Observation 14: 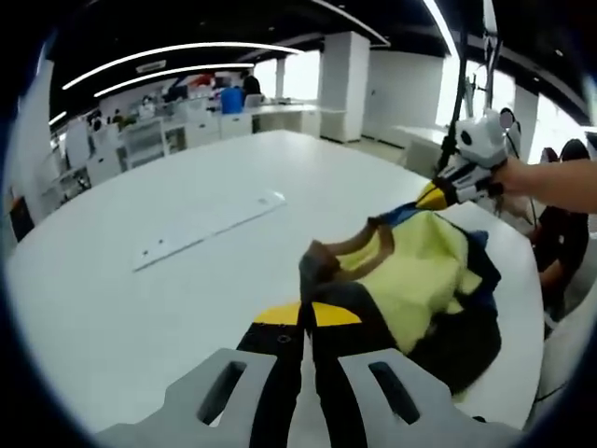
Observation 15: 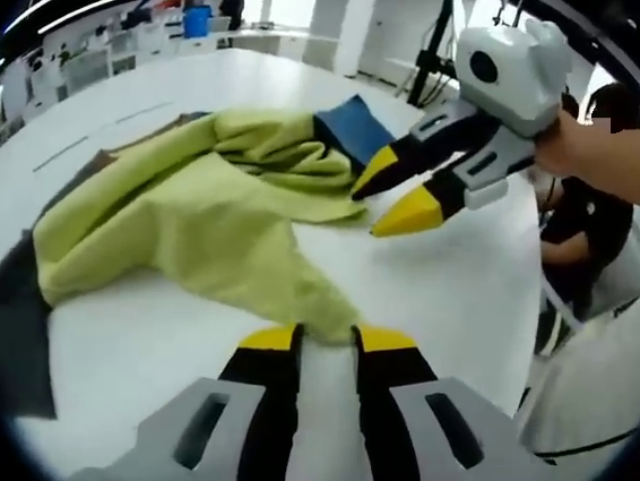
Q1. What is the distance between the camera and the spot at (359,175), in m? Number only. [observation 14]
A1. 0.50

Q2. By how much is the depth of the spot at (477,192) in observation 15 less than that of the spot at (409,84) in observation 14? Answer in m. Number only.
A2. 3.04

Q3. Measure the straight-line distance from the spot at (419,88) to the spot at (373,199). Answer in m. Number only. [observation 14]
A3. 4.51

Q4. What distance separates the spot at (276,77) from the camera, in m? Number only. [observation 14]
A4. 4.96

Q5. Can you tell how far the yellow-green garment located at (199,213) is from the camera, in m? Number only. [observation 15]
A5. 0.12

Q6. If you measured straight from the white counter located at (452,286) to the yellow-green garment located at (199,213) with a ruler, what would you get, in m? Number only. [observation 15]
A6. 0.18

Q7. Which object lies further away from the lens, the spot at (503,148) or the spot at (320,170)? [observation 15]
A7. spot at (320,170)

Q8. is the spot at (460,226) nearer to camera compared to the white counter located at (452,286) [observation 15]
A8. No

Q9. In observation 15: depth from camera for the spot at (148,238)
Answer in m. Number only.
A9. 0.12

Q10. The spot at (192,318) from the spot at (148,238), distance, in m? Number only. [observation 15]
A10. 0.05

